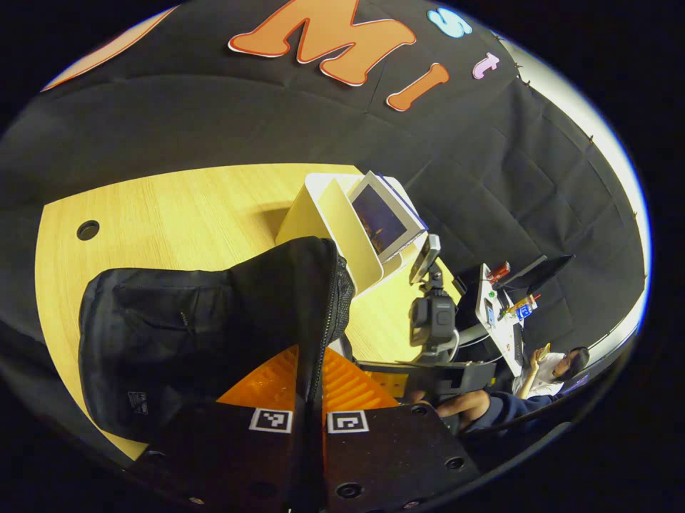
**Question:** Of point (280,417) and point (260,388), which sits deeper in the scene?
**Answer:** point (260,388)

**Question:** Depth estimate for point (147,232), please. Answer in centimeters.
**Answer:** approx. 34 centimeters

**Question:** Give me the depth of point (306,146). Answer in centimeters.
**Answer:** approx. 64 centimeters

